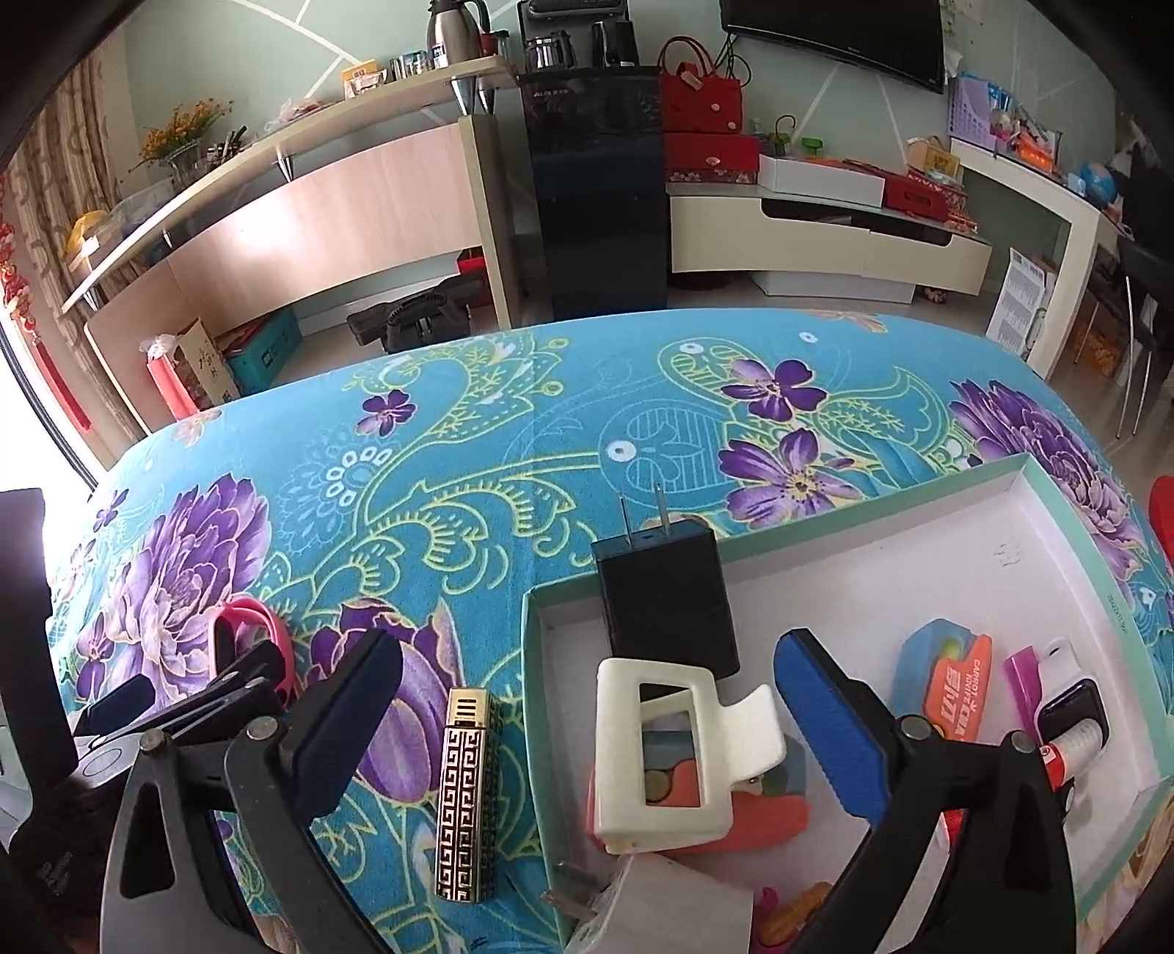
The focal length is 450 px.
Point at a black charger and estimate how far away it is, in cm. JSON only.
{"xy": [666, 604], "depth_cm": 13.3}
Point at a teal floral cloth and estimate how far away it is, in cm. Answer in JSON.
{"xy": [405, 494], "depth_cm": 22.8}
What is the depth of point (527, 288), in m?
1.320
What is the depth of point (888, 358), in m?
0.262
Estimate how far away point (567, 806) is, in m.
0.125
